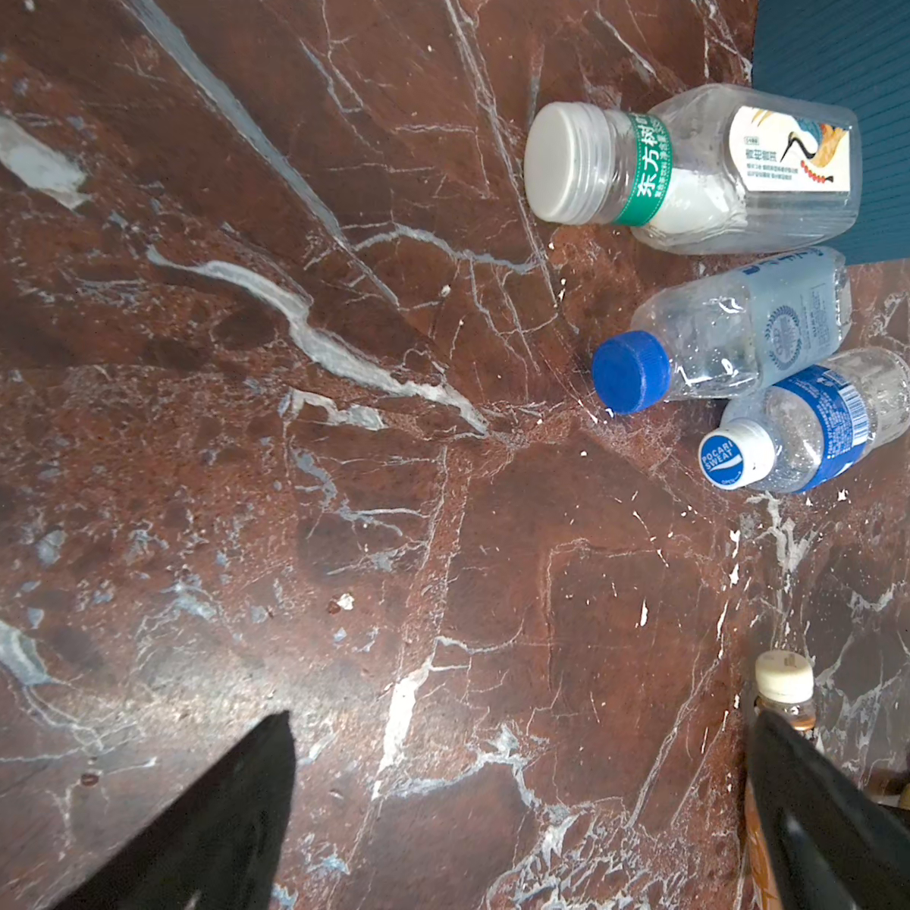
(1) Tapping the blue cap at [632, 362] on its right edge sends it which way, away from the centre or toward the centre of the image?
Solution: toward the centre
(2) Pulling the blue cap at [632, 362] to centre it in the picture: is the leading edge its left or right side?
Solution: left
